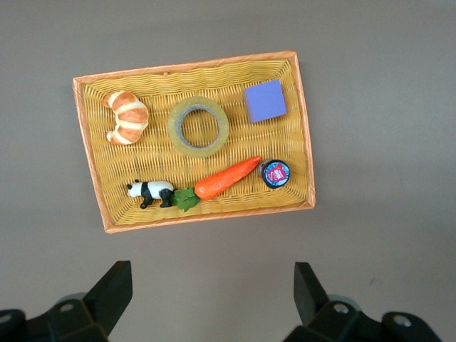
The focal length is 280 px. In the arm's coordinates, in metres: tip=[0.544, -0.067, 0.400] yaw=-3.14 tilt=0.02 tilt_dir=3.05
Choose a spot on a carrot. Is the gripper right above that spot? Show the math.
Carrot: at (212, 185)
Where the gripper would land: (222, 189)
Error right in the image: about -0.018 m
Error up in the image: about 0.008 m
Image right, in the arm's axes = (cos(yaw), sin(yaw)) = (cos(-3.14), sin(-3.14)) = (-1.000, -0.002)
Image up, in the arm's axes = (-sin(yaw), cos(yaw)) = (0.002, -1.000)
Move = error right * image right + error up * image up = -0.018 * (-1.000, -0.002) + 0.008 * (0.002, -1.000) = (0.018, -0.008) m
Goal = tip + move = (0.544, -0.067) + (0.018, -0.008) = (0.562, -0.075) m
Distance to move = sqrt(0.018^2 + (-0.008)^2) = 0.01970 m
Lined up (within 0.02 m)? 0.01970 < 0.02, so yes
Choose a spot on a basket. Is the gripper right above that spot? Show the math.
Basket: at (152, 158)
Where the gripper would land: (222, 189)
Error right in the image: about -0.138 m
Error up in the image: about 0.060 m
Image right, in the arm's axes = (cos(yaw), sin(yaw)) = (cos(-3.14), sin(-3.14)) = (-1.000, -0.002)
Image up, in the arm's axes = (-sin(yaw), cos(yaw)) = (0.002, -1.000)
Move = error right * image right + error up * image up = -0.138 * (-1.000, -0.002) + 0.060 * (0.002, -1.000) = (0.138, -0.060) m
Goal = tip + move = (0.544, -0.067) + (0.138, -0.060) = (0.682, -0.127) m
Distance to move = sqrt(0.138^2 + (-0.060)^2) = 0.150 m
Lined up (within 0.02 m)? 0.150 >= 0.02, so no
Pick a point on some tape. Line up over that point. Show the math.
Tape: at (194, 103)
Where the gripper would land: (222, 189)
Error right in the image: about -0.047 m
Error up in the image: about 0.158 m
Image right, in the arm's axes = (cos(yaw), sin(yaw)) = (cos(-3.14), sin(-3.14)) = (-1.000, -0.002)
Image up, in the arm's axes = (-sin(yaw), cos(yaw)) = (0.002, -1.000)
Move = error right * image right + error up * image up = -0.047 * (-1.000, -0.002) + 0.158 * (0.002, -1.000) = (0.047, -0.158) m
Goal = tip + move = (0.544, -0.067) + (0.047, -0.158) = (0.591, -0.225) m
Distance to move = sqrt(0.047^2 + (-0.158)^2) = 0.165 m
Lined up already (within 0.02 m)? 0.165 >= 0.02, so no
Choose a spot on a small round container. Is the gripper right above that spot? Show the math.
Small round container: at (273, 170)
Where the gripper would land: (222, 189)
Error right in the image: about 0.089 m
Error up in the image: about 0.039 m
Image right, in the arm's axes = (cos(yaw), sin(yaw)) = (cos(-3.14), sin(-3.14)) = (-1.000, -0.002)
Image up, in the arm's axes = (-sin(yaw), cos(yaw)) = (0.002, -1.000)
Move = error right * image right + error up * image up = 0.089 * (-1.000, -0.002) + 0.039 * (0.002, -1.000) = (-0.089, -0.039) m
Goal = tip + move = (0.544, -0.067) + (-0.089, -0.039) = (0.455, -0.106) m
Distance to move = sqrt((-0.089)^2 + (-0.039)^2) = 0.097 m
Lined up (within 0.02 m)? 0.097 >= 0.02, so no
